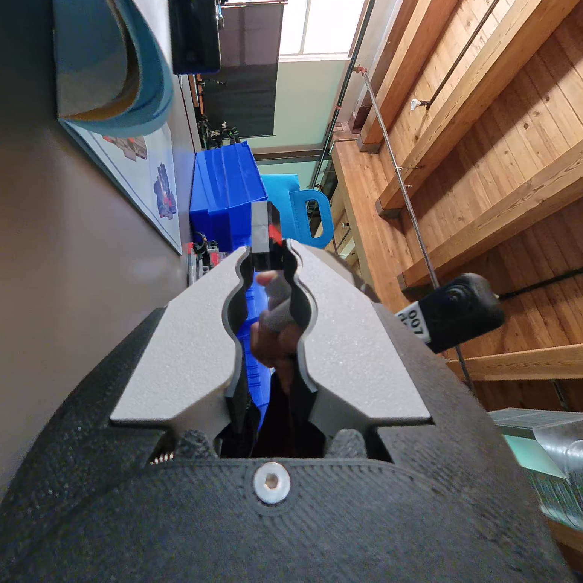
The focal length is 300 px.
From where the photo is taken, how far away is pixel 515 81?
2649 mm

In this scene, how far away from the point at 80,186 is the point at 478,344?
4.035 metres

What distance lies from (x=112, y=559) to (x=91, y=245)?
91 mm

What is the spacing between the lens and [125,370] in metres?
0.072

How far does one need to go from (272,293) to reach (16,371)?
0.632ft

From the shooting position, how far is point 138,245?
0.153m

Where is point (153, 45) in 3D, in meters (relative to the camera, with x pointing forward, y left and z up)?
(0.071, 0.035, 0.062)

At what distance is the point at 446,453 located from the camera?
0.203 feet

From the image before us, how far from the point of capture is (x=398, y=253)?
451.1 centimetres

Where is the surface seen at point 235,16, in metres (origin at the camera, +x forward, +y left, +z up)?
(3.164, 0.630, 3.034)

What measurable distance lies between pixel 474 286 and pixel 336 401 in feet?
0.692

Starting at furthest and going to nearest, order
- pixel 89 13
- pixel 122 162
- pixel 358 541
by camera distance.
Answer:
pixel 122 162 > pixel 89 13 > pixel 358 541

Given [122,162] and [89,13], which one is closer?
[89,13]

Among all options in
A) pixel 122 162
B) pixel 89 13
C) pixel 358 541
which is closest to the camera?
pixel 358 541

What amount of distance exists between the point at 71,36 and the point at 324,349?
12.0 cm

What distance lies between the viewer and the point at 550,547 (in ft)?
0.168

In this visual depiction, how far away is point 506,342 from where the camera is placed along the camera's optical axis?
123.91 inches

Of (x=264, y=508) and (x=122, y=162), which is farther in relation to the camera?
(x=122, y=162)

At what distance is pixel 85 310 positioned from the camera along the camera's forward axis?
0.303ft

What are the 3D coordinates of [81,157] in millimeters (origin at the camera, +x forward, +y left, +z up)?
(100, 74, 47)

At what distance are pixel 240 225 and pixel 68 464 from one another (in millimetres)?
655

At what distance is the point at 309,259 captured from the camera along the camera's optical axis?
4.62 inches

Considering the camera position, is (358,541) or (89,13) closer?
(358,541)
